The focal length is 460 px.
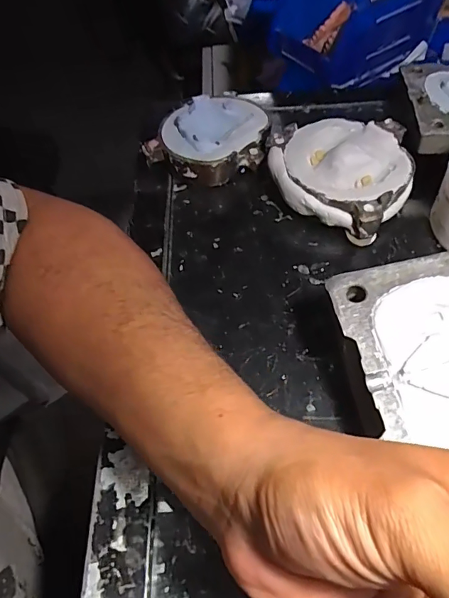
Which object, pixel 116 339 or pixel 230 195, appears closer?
pixel 116 339

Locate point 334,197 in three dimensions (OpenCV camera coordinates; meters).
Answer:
(0.081, -0.075, 0.339)

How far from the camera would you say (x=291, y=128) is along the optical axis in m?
0.374

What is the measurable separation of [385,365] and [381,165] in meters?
0.185

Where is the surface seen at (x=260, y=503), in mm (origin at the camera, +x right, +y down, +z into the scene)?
(12, 66, 149)

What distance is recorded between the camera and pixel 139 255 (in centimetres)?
27.3

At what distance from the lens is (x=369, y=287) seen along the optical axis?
0.256m

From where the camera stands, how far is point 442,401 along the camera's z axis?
22.0 cm

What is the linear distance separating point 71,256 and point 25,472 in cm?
31.5

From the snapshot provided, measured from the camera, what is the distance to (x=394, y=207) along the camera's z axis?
348 mm

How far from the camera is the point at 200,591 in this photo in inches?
8.57

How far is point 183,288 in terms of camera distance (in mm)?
329

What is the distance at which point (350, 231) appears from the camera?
0.344 m

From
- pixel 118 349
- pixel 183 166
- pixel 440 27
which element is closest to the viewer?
pixel 118 349

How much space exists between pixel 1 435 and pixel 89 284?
33.3cm

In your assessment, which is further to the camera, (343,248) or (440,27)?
(440,27)

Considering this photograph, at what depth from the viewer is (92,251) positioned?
0.260 metres

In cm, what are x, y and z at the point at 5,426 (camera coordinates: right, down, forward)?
(-23.5, 13.6, 49.2)

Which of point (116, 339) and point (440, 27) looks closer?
point (116, 339)

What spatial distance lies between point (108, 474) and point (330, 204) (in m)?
0.234

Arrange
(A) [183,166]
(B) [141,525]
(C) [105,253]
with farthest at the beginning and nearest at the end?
(A) [183,166] > (C) [105,253] > (B) [141,525]

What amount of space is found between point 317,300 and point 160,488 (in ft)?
0.515

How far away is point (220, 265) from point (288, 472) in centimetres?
21.3
